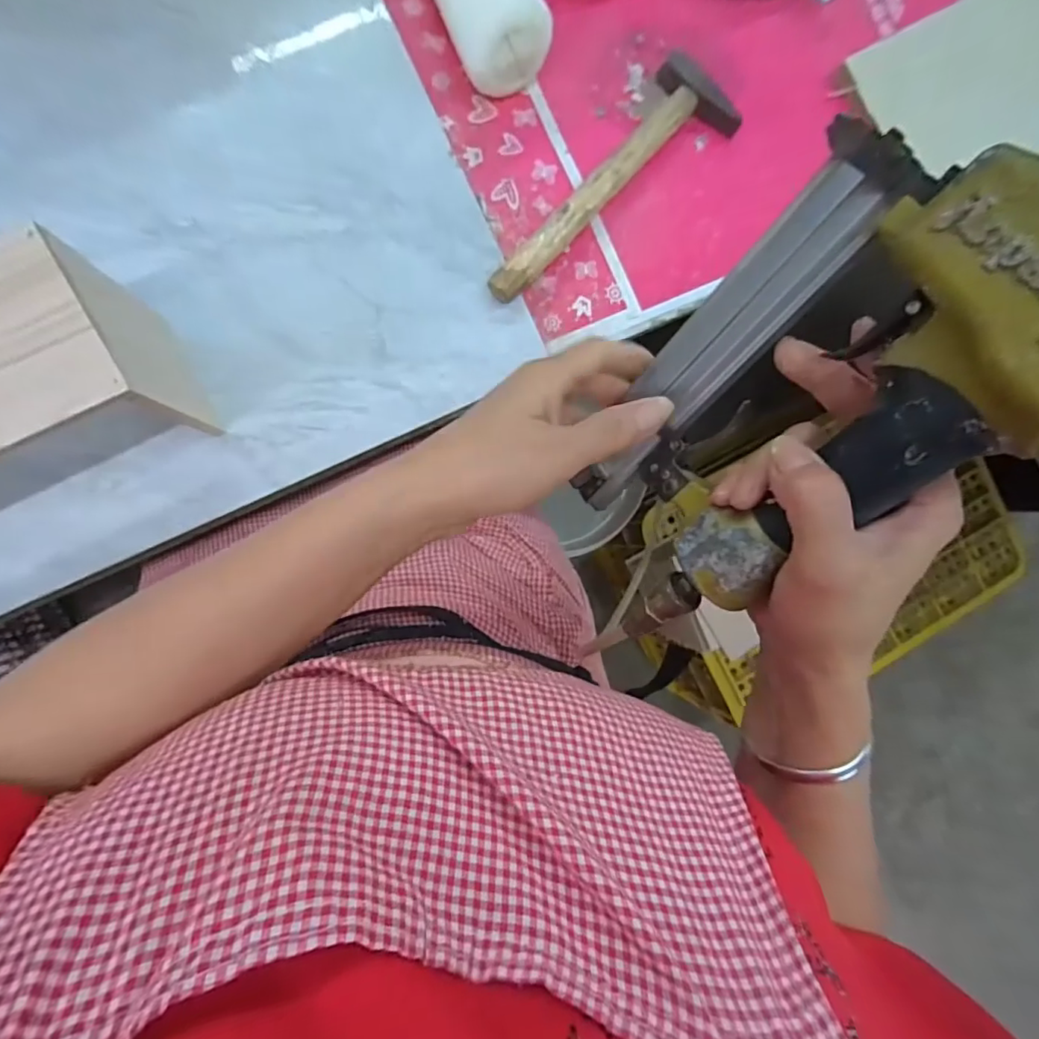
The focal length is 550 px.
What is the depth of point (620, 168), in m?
0.402
